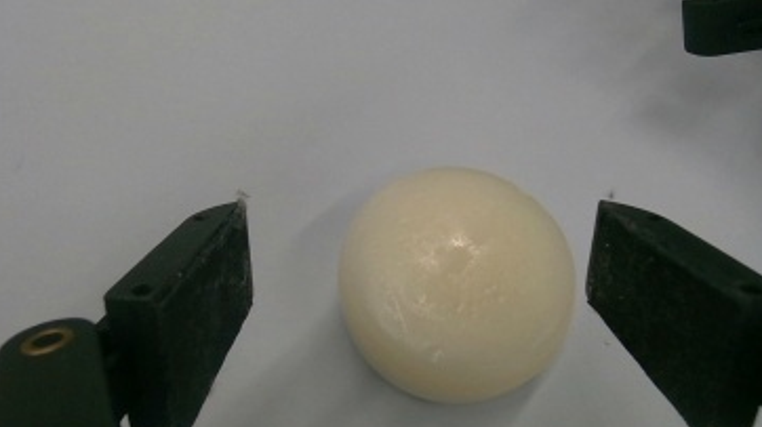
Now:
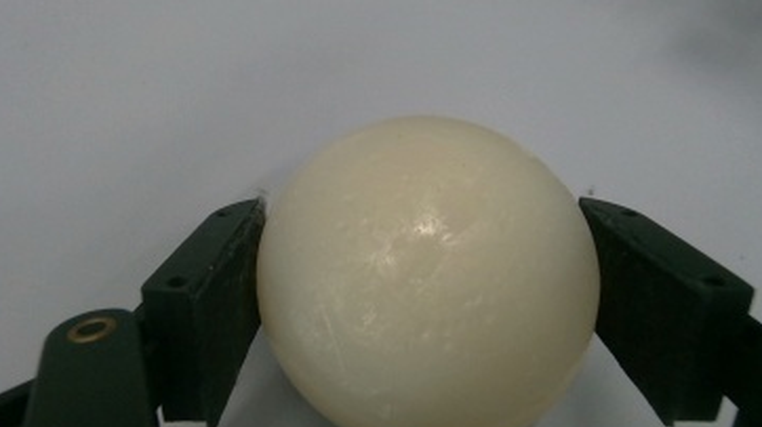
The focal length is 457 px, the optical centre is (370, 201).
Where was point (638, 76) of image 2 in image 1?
[611, 138]
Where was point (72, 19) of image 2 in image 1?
[171, 89]
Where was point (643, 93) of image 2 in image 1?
[614, 151]
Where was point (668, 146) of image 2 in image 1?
[634, 191]
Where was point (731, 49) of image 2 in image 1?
[683, 117]
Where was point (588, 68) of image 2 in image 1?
[571, 131]
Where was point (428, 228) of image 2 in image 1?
[459, 241]
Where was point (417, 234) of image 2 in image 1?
[452, 245]
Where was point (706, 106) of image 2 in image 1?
[663, 161]
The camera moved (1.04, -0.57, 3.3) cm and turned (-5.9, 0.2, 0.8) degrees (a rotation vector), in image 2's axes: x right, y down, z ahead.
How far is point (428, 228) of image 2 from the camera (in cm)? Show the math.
In image 1: (459, 241)
Lens distortion: small
With the camera's turn undone = (459, 241) rotated by (5.9, -0.2, -0.8) degrees = (457, 193)
Shift in y = 193 - 228 = -35 px
Pixels from centre = 193 - 201 = -8 px
Depth = (focal length · move down - pixels from centre · move ahead) / shift = (457 · (-0.57) - (-8) · 3.3) / (-35) = (-260.49 - (-26.4)) / (-35) = -234.09 / (-35) = 6.7 cm
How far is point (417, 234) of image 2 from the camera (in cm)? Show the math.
In image 1: (452, 245)
Lens distortion: small
With the camera's turn undone = (452, 245) rotated by (5.9, -0.2, -0.8) degrees = (450, 197)
Shift in y = 197 - 234 = -37 px
Pixels from centre = 197 - 201 = -4 px
Depth = (focal length · move down - pixels from centre · move ahead) / shift = (457 · (-0.57) - (-4) · 3.3) / (-37) = (-260.49 - (-13.2)) / (-37) = -247.29 / (-37) = 6.7 cm
